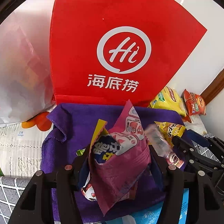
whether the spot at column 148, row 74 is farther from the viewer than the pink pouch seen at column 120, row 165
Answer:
yes
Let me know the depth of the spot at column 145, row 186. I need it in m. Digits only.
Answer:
0.155
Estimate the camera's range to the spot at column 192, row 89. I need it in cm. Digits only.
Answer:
41.1
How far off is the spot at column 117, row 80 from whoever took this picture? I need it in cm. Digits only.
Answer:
18.5
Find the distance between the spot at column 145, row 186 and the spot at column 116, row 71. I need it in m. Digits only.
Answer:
0.214
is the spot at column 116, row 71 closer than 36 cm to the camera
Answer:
yes
